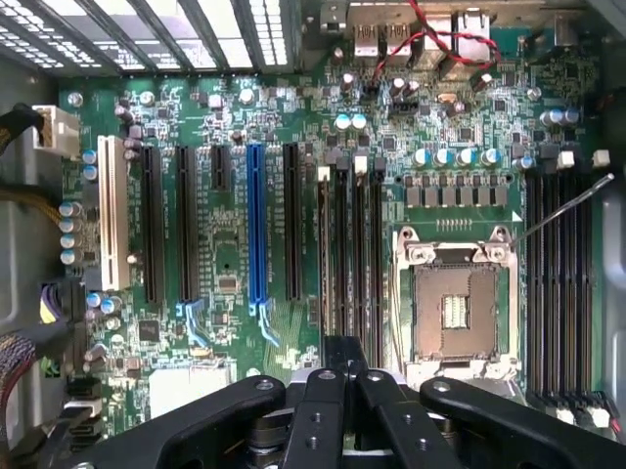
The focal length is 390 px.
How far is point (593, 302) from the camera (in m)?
0.23
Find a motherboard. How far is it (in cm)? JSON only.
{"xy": [252, 217], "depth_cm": 21.8}
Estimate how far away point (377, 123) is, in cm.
22.7
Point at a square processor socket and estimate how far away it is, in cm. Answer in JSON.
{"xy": [455, 297], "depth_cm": 22.9}
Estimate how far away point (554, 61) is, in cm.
22.4
